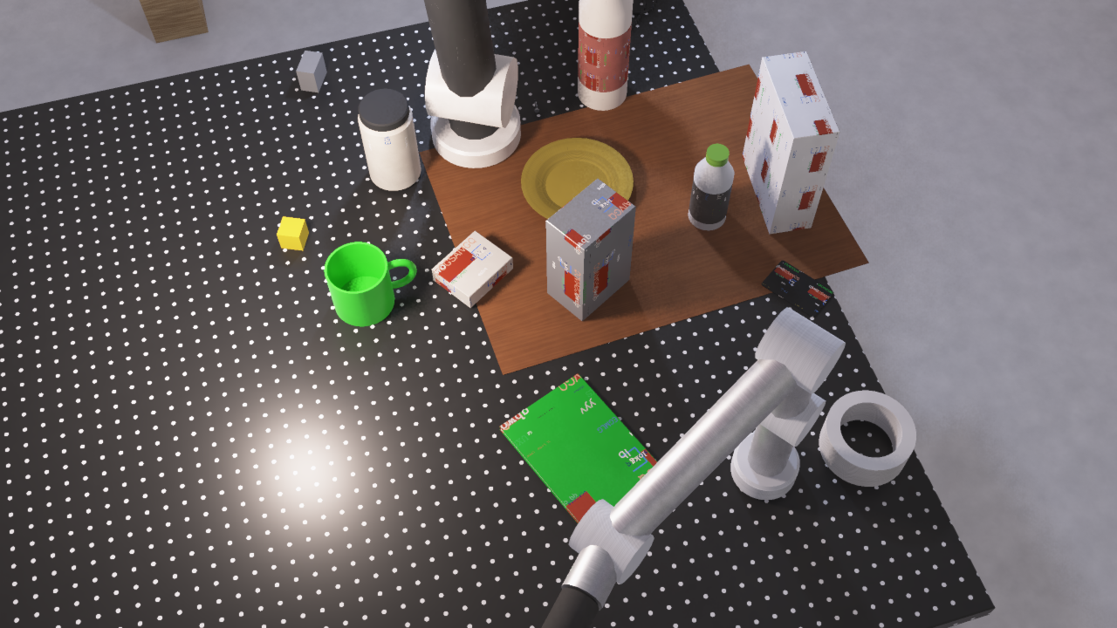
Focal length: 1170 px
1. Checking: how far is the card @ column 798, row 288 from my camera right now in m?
1.61m
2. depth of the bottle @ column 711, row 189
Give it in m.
1.58m
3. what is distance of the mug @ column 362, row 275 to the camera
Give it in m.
1.61m
